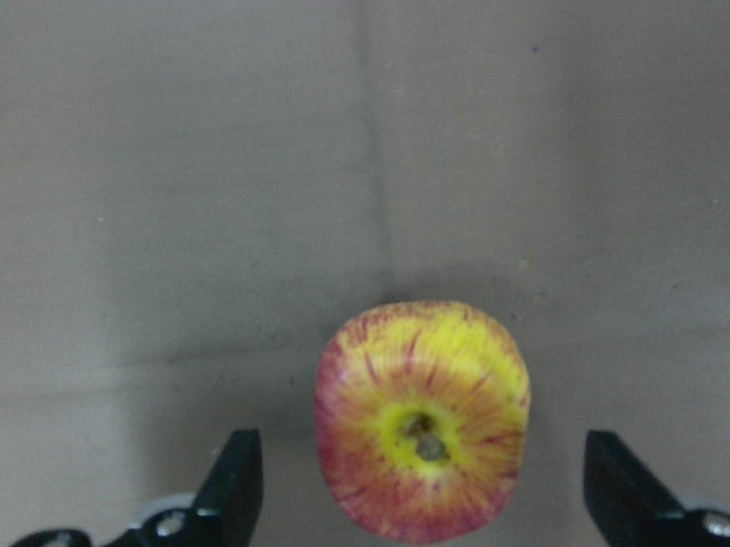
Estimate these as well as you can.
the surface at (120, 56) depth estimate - 19.2 cm.
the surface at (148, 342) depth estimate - 20.3 cm.
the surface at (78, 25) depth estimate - 19.1 cm.
